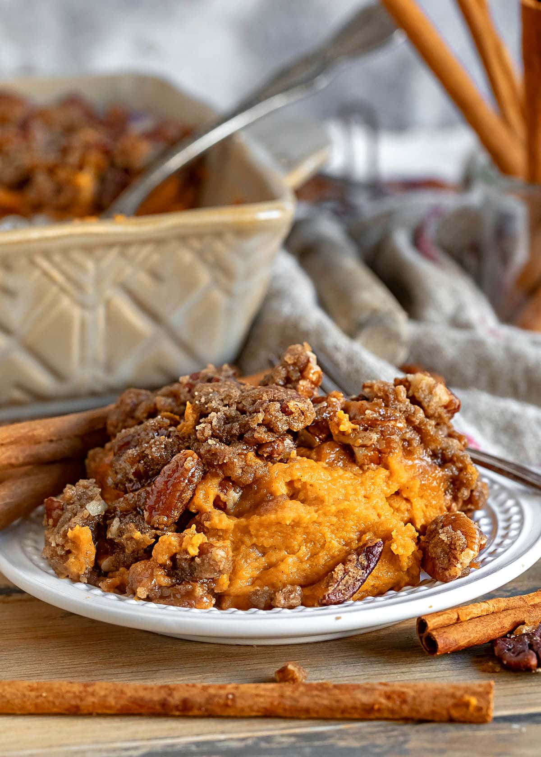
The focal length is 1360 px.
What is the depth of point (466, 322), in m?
0.61
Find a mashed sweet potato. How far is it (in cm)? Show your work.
Location: (265, 490)
Edges: (47, 523), (468, 459)
Size in pixels = √((468 − 47)² + (523 − 459)²) = 426 px
True size ≈ 12.6 cm
Distance = focal length × true size / size in pixels = 1360 × 12.6 / 426 = 40.2 cm
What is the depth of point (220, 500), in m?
0.40
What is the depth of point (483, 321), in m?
0.61
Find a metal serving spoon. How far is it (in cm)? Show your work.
Location: (268, 98)
Edges: (102, 216), (388, 16)
Size in pixels = √((388 − 102)² + (216 − 16)²) = 349 px
True size ≈ 15.9 cm
Distance = focal length × true size / size in pixels = 1360 × 15.9 / 349 = 62.0 cm
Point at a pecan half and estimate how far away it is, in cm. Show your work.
Location: (173, 489)
Edges: (151, 525), (194, 453)
Size in pixels = √((194 − 151)² + (525 − 453)²) = 84 px
True size ≈ 2.4 cm
Distance = focal length × true size / size in pixels = 1360 × 2.4 / 84 = 38.9 cm
